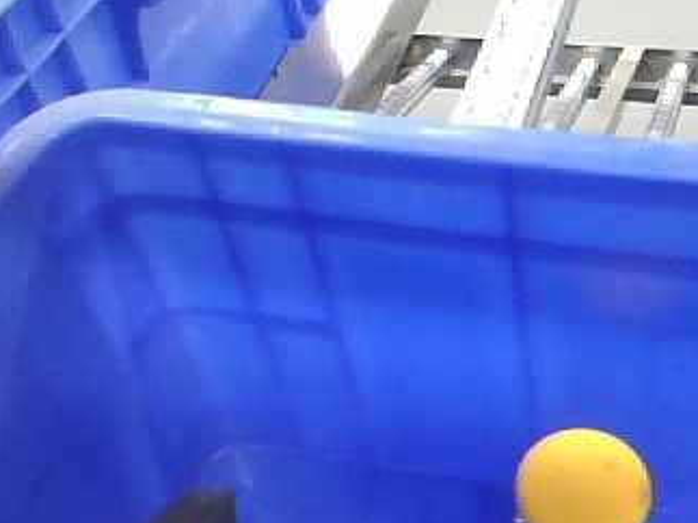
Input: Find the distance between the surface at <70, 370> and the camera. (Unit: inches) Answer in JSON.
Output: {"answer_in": 12.9}
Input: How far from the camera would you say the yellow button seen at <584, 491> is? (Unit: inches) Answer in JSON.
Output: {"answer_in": 11.2}
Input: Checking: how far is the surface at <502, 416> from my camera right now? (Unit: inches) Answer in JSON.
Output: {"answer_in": 13.7}
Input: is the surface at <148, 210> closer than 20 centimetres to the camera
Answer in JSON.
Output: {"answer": false}
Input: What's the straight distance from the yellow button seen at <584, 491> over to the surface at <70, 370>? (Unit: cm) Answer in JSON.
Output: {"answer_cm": 15.5}
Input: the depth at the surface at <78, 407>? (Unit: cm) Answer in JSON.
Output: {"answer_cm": 33.3}
